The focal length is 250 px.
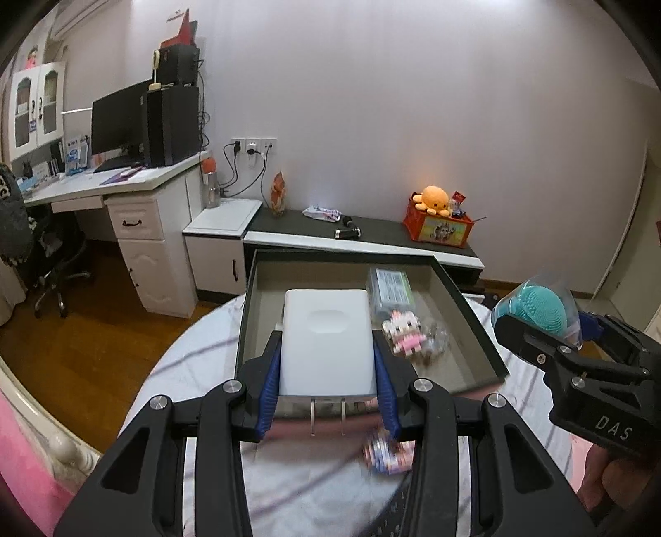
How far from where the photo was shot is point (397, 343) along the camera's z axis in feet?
0.94

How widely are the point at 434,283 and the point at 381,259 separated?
97mm

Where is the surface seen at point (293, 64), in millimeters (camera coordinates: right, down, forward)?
(-147, -995, 915)

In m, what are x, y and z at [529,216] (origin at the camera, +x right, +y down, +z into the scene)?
(1.429, -0.388, 1.313)

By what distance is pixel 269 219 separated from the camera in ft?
4.08

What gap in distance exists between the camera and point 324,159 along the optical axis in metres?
1.21

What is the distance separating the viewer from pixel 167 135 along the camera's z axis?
824mm

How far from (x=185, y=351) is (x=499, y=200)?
1.71 meters

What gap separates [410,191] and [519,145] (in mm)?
817

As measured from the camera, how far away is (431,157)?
117.7 centimetres

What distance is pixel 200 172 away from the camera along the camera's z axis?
3.613ft

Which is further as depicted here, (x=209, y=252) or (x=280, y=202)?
(x=280, y=202)

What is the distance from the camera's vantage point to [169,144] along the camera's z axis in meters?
0.85

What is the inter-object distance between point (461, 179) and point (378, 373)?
1.48 m

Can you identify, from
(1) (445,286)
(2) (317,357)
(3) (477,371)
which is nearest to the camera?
(2) (317,357)

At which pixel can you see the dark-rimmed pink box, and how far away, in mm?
[471, 318], 287 mm

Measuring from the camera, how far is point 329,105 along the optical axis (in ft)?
3.43

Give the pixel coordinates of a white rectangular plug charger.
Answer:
(326, 343)
